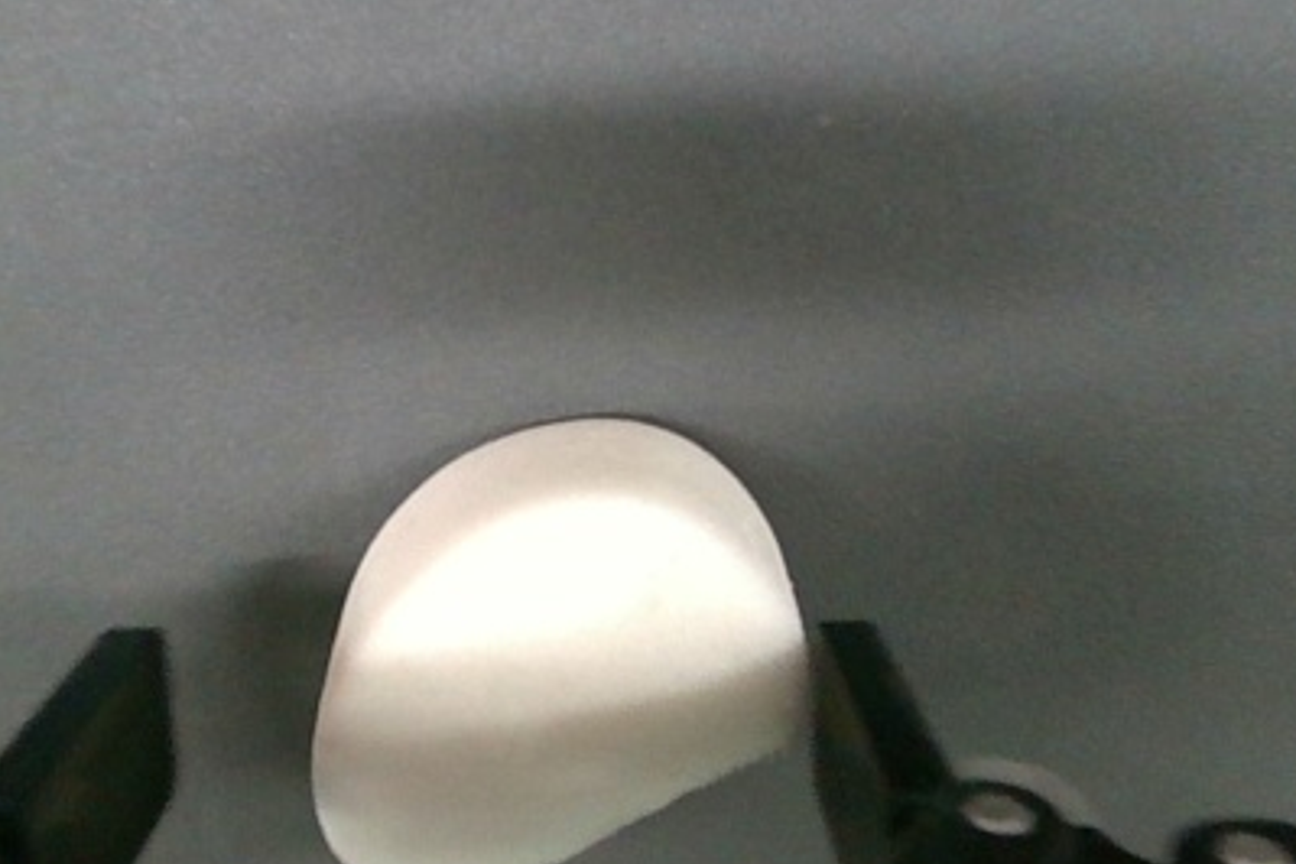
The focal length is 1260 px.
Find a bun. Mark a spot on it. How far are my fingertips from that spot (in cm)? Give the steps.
Where the fingertips would meet: at (496, 720), depth ≈ 16.4 cm
Bun: at (550, 657), depth ≈ 13.9 cm
Ahead = object depth - fingertip depth = 13.9 - 16.4 = -2.5 cm
Right of the fingertips ≈ 0.8 cm
Down from the fingertips ≈ -1.6 cm
Straight-line distance = √(ahead² + right² + down²) = √((-2.5)² + 0.8² + (-1.6)²) = 3.1 cm
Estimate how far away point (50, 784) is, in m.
0.120
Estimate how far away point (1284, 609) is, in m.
0.170
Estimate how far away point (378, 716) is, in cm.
14.4
